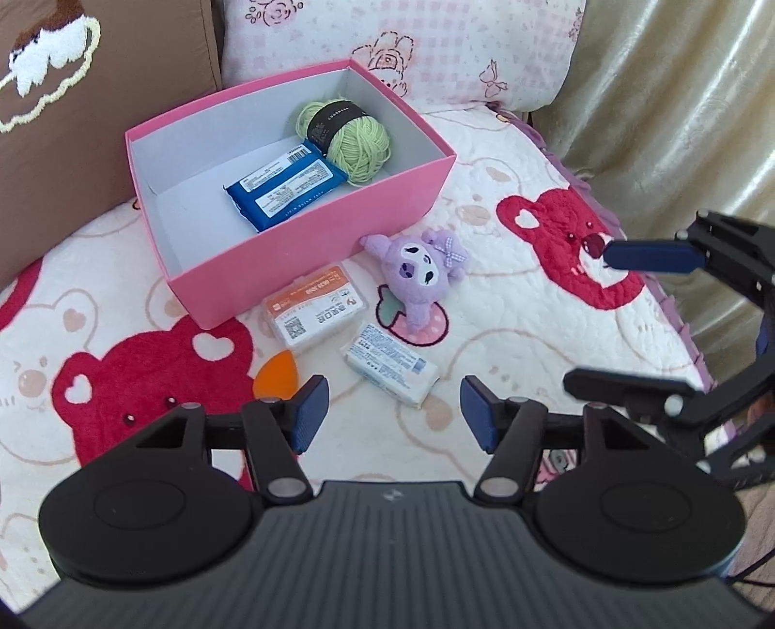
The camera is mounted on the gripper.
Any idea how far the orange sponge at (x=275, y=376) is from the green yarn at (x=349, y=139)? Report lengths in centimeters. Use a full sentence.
Measured point to point, the orange sponge at (x=275, y=376) and the green yarn at (x=349, y=139) are 25.9 centimeters apart.
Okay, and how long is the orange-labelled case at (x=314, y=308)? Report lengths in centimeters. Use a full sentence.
The actual length of the orange-labelled case at (x=314, y=308) is close to 8.6 centimeters.
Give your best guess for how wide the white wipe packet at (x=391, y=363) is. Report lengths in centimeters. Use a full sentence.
Width-wise, the white wipe packet at (x=391, y=363) comes in at 4.5 centimeters.
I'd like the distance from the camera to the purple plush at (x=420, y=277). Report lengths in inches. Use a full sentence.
The camera sees the purple plush at (x=420, y=277) at a depth of 13.8 inches.
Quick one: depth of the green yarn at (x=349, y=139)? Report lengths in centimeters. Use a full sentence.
From where the picture was taken, the green yarn at (x=349, y=139) is about 37.0 centimeters away.
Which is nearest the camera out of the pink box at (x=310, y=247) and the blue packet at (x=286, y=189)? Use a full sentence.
Of the pink box at (x=310, y=247) and the blue packet at (x=286, y=189), the shallower in depth is the pink box.
